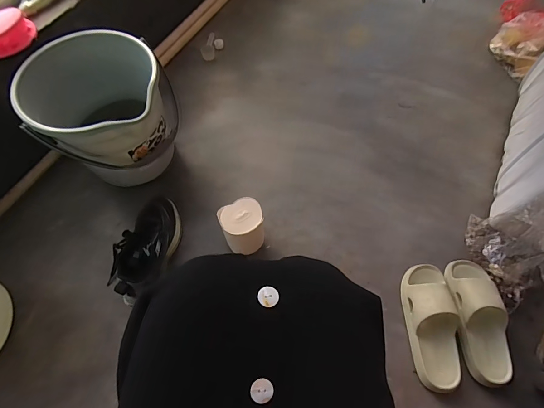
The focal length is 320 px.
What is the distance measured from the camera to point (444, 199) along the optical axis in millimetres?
849

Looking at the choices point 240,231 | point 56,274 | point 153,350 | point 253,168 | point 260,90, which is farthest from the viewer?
point 260,90

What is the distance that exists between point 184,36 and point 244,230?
806mm

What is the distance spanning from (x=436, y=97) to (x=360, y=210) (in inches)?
19.32

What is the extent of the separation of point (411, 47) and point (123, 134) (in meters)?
0.989

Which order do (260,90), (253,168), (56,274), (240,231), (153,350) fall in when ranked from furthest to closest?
(260,90) → (253,168) → (56,274) → (240,231) → (153,350)

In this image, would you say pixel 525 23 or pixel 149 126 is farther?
pixel 525 23

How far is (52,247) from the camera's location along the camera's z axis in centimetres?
77.6

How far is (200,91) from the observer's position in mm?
1016

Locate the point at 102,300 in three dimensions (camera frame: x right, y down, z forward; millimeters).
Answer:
(-379, 215, 722)

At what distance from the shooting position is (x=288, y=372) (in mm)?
359

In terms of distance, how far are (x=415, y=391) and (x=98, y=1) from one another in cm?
121.6

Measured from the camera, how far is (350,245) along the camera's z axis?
79.4cm

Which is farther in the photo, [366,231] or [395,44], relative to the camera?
[395,44]

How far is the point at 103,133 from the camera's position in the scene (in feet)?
2.207

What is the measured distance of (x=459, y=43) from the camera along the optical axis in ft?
3.666

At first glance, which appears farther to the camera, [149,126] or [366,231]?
[366,231]

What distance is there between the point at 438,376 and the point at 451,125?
27.01 inches

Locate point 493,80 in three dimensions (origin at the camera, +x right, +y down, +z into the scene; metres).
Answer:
(0.709, -0.396, 1.038)

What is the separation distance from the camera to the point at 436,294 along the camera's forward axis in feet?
2.224

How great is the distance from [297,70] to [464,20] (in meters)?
0.631

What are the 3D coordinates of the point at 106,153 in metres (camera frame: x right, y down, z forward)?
(-0.366, -0.113, 0.716)

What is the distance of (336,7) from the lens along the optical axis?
1.168 meters
